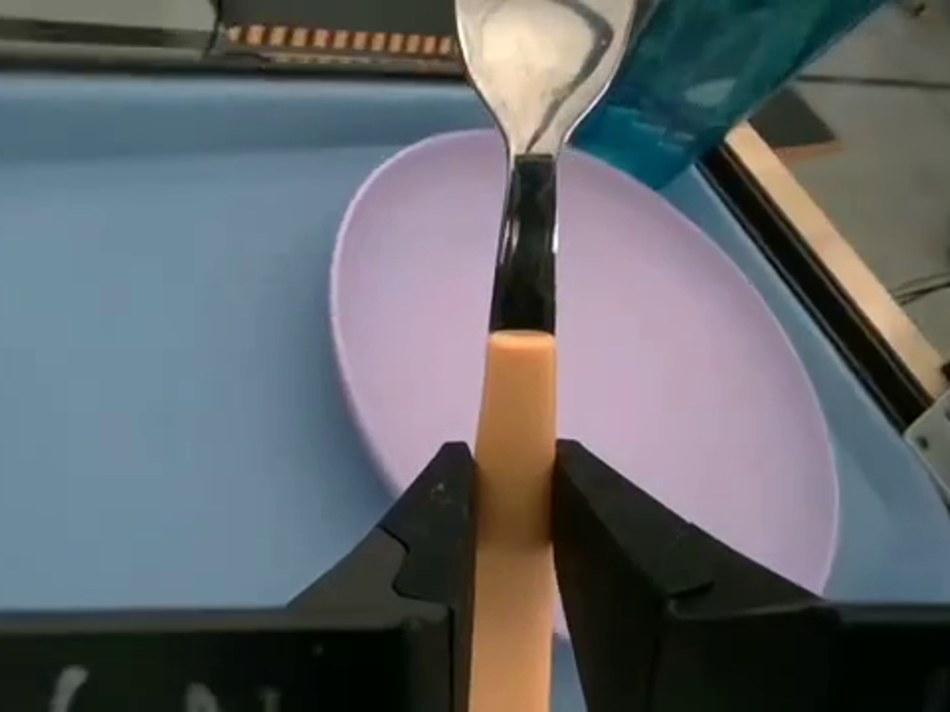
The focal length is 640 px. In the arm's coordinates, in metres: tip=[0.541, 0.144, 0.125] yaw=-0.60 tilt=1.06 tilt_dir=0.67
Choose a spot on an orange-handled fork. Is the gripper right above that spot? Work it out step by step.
Orange-handled fork: pixel (521, 236)
Where the gripper would land: (512, 474)
Gap right in the picture ≈ -0.013 m
Gap up in the picture ≈ 0.028 m
Picture right, in the arm's axes = (cos(yaw), sin(yaw)) = (cos(-0.60), sin(-0.60)) = (0.825, -0.565)
Picture up, in the arm's axes = (-sin(yaw), cos(yaw)) = (0.565, 0.825)
Move = gap right · picture right + gap up · picture up = -0.013 · (0.825, -0.565) + 0.028 · (0.565, 0.825) = (0.005, 0.030) m
New position = tip + move = (0.541, 0.144) + (0.005, 0.030) = (0.546, 0.174) m
Length of the move = √(0.005² + 0.030²) = 0.030 m
Lined up (within 0.02 m)? 0.030 ≥ 0.02, so no
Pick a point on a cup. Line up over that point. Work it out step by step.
Cup: pixel (707, 72)
Where the gripper would land: (512, 474)
Gap right in the picture ≈ 0.136 m
Gap up in the picture ≈ 0.258 m
Picture right, in the arm's axes = (cos(yaw), sin(yaw)) = (cos(-0.60), sin(-0.60)) = (0.825, -0.565)
Picture up, in the arm's axes = (-sin(yaw), cos(yaw)) = (0.565, 0.825)
Move = gap right · picture right + gap up · picture up = 0.136 · (0.825, -0.565) + 0.258 · (0.565, 0.825) = (0.258, 0.136) m
New position = tip + move = (0.541, 0.144) + (0.258, 0.136) = (0.799, 0.280) m
Length of the move = √(0.258² + 0.136²) = 0.292 m
Already lined up (within 0.02 m)? 0.292 ≥ 0.02, so no
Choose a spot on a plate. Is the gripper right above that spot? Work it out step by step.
Plate: pixel (665, 396)
Where the gripper would land: (512, 474)
Gap right in the picture ≈ 0.157 m
Gap up in the picture ≈ 0.122 m
Picture right, in the arm's axes = (cos(yaw), sin(yaw)) = (cos(-0.60), sin(-0.60)) = (0.825, -0.565)
Picture up, in the arm's axes = (-sin(yaw), cos(yaw)) = (0.565, 0.825)
Move = gap right · picture right + gap up · picture up = 0.157 · (0.825, -0.565) + 0.122 · (0.565, 0.825) = (0.198, 0.012) m
New position = tip + move = (0.541, 0.144) + (0.198, 0.012) = (0.739, 0.156) m
Length of the move = √(0.198² + 0.012²) = 0.198 m
Lined up (within 0.02 m)? 0.198 ≥ 0.02, so no
